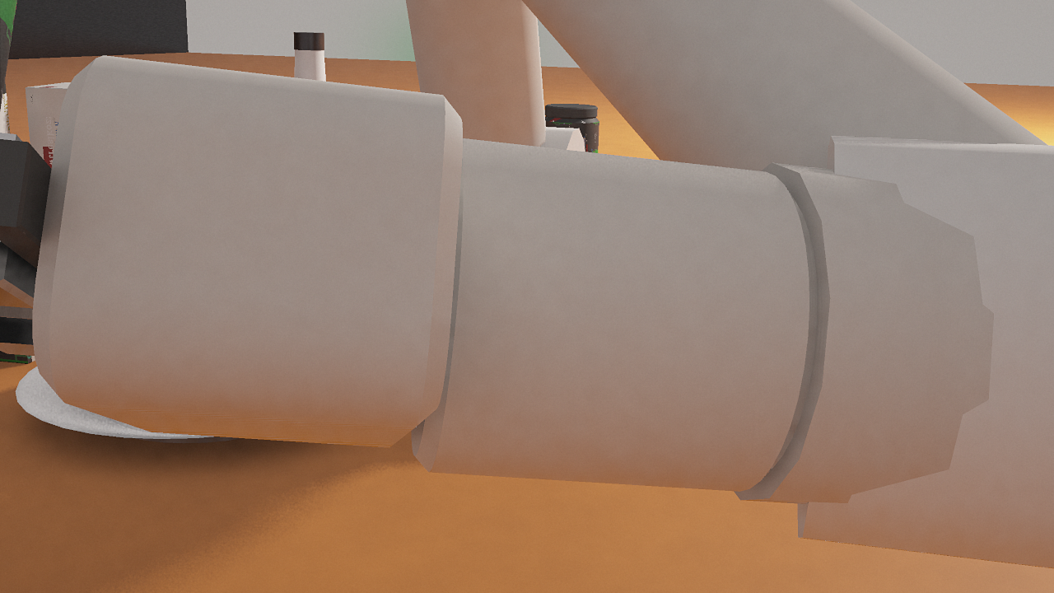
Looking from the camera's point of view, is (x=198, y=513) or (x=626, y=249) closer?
(x=626, y=249)

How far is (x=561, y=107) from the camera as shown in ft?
4.824

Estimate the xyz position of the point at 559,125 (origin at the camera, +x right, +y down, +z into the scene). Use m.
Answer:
(0.043, -0.228, 1.472)

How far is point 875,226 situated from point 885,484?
5.2 cm

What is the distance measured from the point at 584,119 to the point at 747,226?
1.284 metres

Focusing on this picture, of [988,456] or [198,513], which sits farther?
[198,513]

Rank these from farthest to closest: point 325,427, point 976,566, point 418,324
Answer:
point 976,566
point 325,427
point 418,324

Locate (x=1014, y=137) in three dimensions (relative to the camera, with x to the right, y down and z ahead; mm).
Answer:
(114, -37, 257)

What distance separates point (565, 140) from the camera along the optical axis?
676mm

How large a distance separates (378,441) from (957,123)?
0.152 metres

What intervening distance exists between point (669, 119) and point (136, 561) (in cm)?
34.7

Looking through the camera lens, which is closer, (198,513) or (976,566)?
(976,566)

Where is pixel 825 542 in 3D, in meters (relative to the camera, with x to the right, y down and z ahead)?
(0.150, 0.124, 0.554)

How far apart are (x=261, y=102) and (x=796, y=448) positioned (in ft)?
0.389

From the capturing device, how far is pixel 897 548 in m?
0.238

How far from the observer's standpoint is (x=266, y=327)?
0.165 m

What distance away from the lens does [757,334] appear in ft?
0.670

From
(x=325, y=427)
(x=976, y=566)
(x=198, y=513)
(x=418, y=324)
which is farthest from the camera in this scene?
(x=198, y=513)

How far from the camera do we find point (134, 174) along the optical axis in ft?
0.539

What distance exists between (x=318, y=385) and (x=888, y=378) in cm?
10.7

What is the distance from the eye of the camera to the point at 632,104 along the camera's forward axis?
1.133 feet

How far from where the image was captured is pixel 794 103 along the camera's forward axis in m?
0.282

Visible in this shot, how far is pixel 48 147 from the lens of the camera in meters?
1.263
